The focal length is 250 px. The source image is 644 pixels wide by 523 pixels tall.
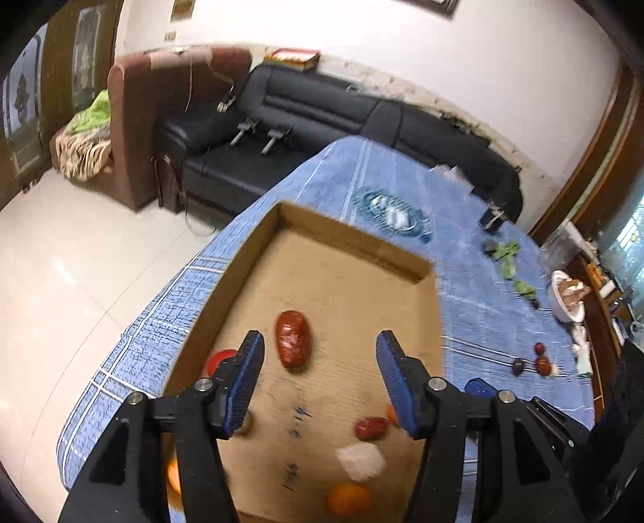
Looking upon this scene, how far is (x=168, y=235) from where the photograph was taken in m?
1.150

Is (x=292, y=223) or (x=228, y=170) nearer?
(x=292, y=223)

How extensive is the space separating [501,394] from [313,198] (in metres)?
0.340

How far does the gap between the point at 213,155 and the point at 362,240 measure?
1.052 meters

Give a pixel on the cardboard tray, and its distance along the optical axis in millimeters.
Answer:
(354,241), 284 millimeters

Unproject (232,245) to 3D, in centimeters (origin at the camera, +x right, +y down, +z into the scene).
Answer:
(-9.8, -2.8, 26.1)

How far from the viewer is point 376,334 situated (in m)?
0.237

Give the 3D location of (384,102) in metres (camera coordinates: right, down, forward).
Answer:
(0.338, -0.891, 1.062)

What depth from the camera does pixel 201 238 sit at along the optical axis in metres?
1.207

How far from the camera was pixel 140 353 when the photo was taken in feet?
0.512

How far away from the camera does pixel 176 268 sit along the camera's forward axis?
1055mm

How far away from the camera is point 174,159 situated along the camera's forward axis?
99.4cm

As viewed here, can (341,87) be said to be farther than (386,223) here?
Yes

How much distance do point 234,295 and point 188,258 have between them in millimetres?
1070

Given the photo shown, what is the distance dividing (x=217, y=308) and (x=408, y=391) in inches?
6.38

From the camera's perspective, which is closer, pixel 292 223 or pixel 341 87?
pixel 292 223

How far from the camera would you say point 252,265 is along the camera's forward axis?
243 millimetres

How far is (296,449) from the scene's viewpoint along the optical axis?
0.151 metres
